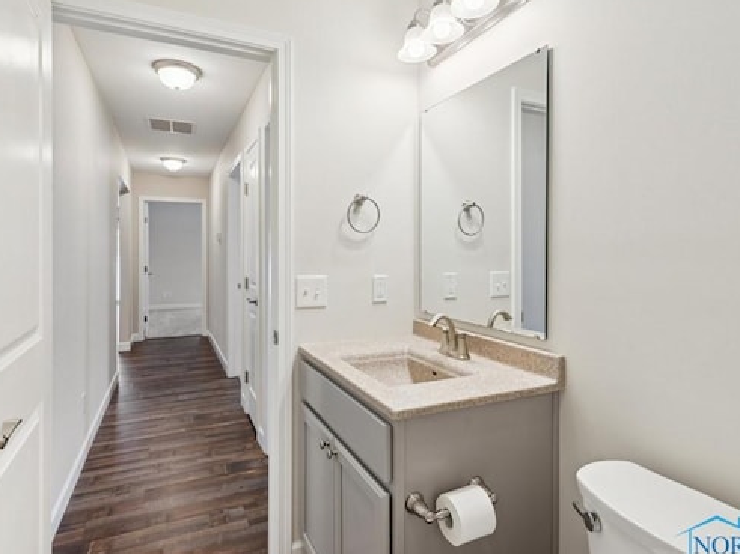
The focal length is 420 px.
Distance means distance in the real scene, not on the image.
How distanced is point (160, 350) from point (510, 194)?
511 cm

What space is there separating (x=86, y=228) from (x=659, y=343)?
3008mm

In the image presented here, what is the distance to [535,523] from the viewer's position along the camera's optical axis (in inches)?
49.0

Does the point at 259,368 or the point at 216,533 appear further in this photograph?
the point at 259,368

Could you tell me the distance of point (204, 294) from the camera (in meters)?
6.08

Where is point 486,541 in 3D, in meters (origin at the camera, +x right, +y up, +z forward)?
(0.32, -0.72, 1.17)

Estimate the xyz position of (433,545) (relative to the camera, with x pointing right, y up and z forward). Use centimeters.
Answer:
(16, -68, 109)

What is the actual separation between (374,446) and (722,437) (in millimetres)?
773

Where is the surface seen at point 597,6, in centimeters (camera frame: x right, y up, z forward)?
(62, 73, 113)

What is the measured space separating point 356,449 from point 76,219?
6.97ft

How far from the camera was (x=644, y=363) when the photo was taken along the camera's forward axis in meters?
1.05

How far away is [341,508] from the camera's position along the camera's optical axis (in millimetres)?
1336

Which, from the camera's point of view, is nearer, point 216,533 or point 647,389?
point 647,389

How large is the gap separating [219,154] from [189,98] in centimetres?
172

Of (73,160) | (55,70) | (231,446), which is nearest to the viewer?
(55,70)

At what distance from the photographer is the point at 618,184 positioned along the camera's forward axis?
1.09 metres

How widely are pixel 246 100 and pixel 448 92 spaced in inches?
77.7

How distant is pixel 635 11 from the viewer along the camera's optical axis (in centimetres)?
104

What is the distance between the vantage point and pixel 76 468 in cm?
230

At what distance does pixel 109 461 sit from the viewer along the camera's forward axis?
100 inches

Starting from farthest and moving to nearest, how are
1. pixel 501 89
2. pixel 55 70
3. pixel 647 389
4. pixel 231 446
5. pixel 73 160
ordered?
pixel 231 446, pixel 73 160, pixel 55 70, pixel 501 89, pixel 647 389

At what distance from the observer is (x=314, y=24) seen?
1.65 metres

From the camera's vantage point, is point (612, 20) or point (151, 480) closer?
point (612, 20)
